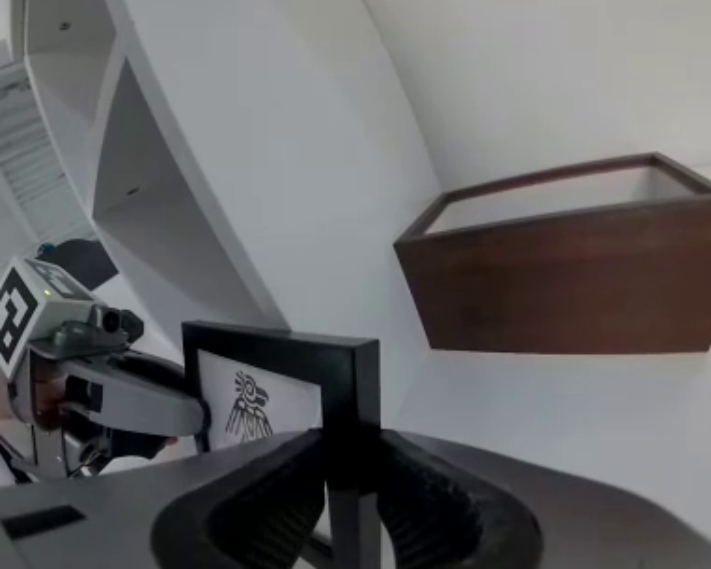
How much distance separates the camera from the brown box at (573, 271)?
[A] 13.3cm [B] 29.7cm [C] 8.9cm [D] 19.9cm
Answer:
A
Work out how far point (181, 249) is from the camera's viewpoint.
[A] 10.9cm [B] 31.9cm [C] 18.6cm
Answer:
B
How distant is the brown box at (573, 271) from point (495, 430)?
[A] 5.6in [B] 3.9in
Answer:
B
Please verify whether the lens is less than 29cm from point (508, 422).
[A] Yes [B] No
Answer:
A
